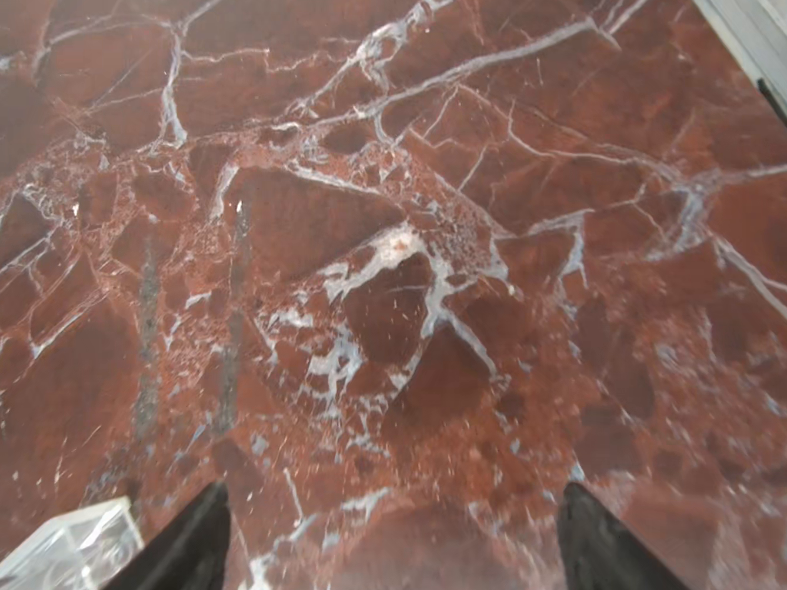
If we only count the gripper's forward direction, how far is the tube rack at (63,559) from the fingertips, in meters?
~0.027 meters.
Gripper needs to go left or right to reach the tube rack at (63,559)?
Left.
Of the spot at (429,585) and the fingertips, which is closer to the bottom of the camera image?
The spot at (429,585).
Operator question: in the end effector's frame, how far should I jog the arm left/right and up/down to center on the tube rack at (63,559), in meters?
Left: 0.119 meters; down: 0.068 meters.
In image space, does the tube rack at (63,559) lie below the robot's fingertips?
Yes.
